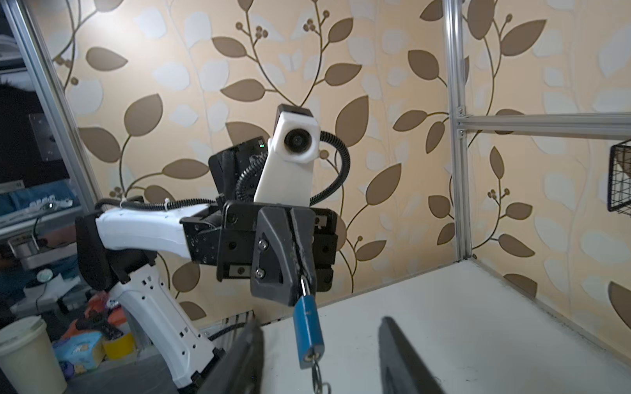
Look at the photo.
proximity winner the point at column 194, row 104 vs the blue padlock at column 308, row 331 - the blue padlock at column 308, row 331
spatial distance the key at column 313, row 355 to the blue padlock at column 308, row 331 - 12 mm
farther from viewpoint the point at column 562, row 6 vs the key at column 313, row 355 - the point at column 562, row 6
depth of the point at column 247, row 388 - 74 mm
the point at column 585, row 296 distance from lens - 561 mm
